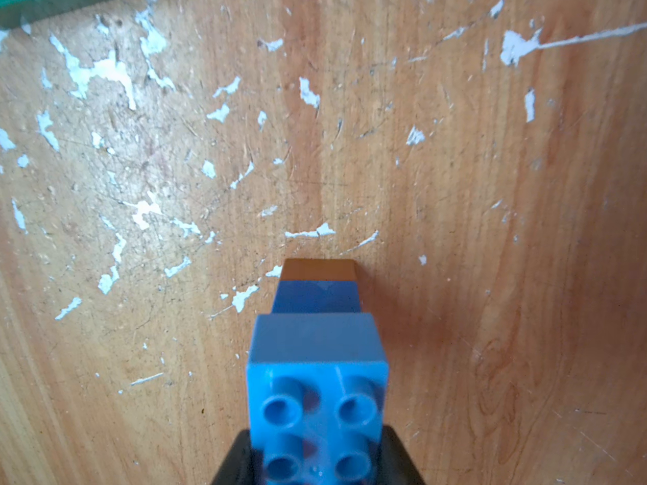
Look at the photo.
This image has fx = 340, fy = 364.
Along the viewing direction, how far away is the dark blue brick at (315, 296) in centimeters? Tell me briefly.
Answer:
The dark blue brick at (315, 296) sits about 12.5 centimeters away.
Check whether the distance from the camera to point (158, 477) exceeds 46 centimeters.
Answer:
No.
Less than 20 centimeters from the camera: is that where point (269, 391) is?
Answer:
Yes.
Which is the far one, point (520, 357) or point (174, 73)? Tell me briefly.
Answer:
Point (520, 357) is the farther one.
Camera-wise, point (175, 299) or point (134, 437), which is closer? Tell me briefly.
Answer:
It's point (175, 299).
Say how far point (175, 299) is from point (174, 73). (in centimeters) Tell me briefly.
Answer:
It's about 9.3 centimeters.
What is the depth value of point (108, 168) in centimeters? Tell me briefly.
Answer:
I'd say 14.3 centimeters.
